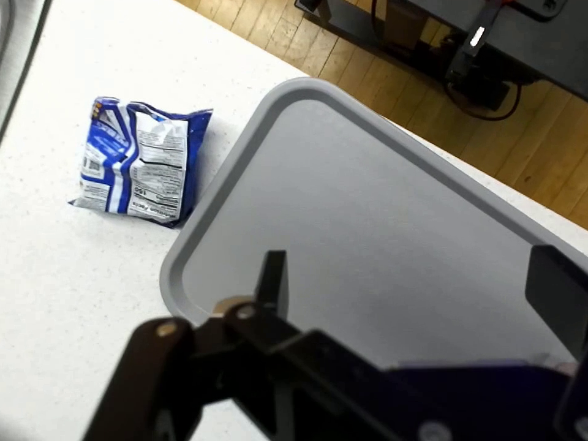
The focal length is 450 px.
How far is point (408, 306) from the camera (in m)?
0.476
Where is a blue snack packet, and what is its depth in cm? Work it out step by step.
Pixel: (138, 181)
Opposite edges: (85, 145), (195, 169)
Size in the image = √((195 - 85)² + (169 - 145)²) = 113 px
Actual size ≈ 11.3 cm
Distance from the camera = focal length · actual size / size in the image = 450 · 11.3 / 113 = 45.0 cm
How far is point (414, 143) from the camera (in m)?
0.438
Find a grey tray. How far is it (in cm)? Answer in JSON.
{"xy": [405, 242], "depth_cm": 46.6}
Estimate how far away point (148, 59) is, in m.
0.473
